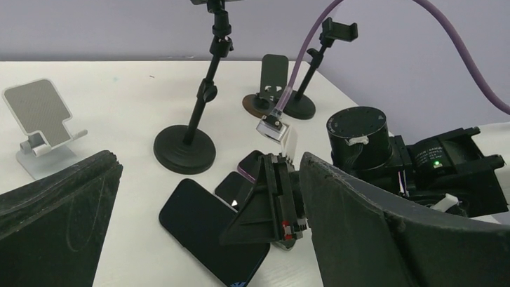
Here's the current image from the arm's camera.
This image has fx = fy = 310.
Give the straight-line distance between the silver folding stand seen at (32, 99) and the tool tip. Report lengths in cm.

34.5 cm.

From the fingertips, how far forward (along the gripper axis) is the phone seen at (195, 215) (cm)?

7.9 cm.

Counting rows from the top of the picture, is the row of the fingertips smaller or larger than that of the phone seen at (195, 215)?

Smaller.

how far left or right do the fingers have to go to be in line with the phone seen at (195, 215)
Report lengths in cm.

Left by 2.6 cm.

